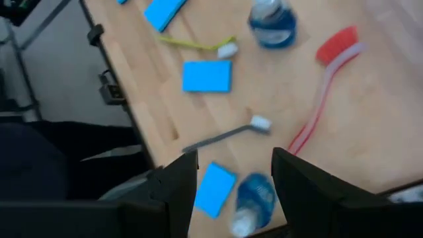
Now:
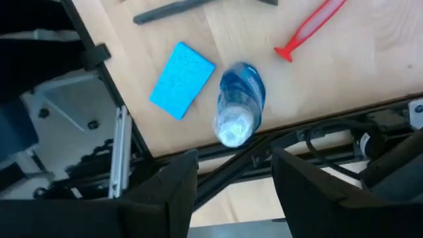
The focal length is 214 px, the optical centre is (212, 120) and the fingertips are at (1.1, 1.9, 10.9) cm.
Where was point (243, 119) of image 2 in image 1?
[248, 218]
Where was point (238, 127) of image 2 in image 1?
[245, 223]
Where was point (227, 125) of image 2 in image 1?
[237, 223]
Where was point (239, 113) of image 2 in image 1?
[245, 214]
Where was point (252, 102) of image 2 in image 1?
[256, 205]
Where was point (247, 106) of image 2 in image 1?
[251, 208]
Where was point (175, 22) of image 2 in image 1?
[208, 149]
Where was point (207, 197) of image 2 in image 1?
out of view
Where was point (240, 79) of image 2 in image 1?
[248, 188]
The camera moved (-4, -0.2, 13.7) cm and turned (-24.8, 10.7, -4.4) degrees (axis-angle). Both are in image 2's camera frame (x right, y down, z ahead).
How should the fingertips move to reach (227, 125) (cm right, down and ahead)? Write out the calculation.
In image 1: (237, 223)
Lens distortion: small
Corrected for the turn = (237, 223) rotated by (24.8, -10.7, 4.4) degrees = (192, 123)
Shift in x = 192 − 227 = -35 px
Pixels from centre = 192 − 212 = -20 px
Depth = (focal length × move right − pixels from centre × move ahead) ÷ shift = (214 × (-4) − (-20) × 13.7) ÷ (-35) = (-856 − (-274)) ÷ (-35) = -582 ÷ (-35) = 16.6 cm
Right of the camera = (x − centre x) × depth ÷ focal length = (227 − 212) × 16.6 ÷ 214 = 1.2 cm
Down from the camera = (y − centre y) × depth ÷ focal length = (125 − 120) × 16.6 ÷ 214 = 0.4 cm
Offset = (right, down, depth) − fingertips = (1.2, 0.4, 16.6) − (1.1, 1.9, 10.9) = (0.1, -1.5, 5.7) cm
If I closed now, would that point be between the fingertips? no
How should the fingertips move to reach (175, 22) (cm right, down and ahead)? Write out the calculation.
In image 1: (208, 149)
Lens distortion: small
Corrected for the turn = (208, 149) rotated by (24.8, -10.7, 4.4) degrees = (167, 52)
Shift in y = 52 − 22 = 30 px
Pixels from centre = 52 − 120 = -68 px
Depth = (focal length × move down − pixels from centre × move ahead) ÷ shift = (214 × (-0.2) − (-68) × 13.7) ÷ 30 = (-42.8 − (-931.6)) ÷ 30 = 888.8 ÷ 30 = 29.6 cm
Right of the camera = (x − centre x) × depth ÷ focal length = (175 − 212) × 29.6 ÷ 214 = -5.1 cm
Down from the camera = (y − centre y) × depth ÷ focal length = (22 − 120) × 29.6 ÷ 214 = -13.6 cm
Offset = (right, down, depth) − fingertips = (-5.1, -13.6, 29.6) − (1.1, 1.9, 10.9) = (-6.2, -15.5, 18.7) cm
If I closed now, would that point be between the fingertips? no
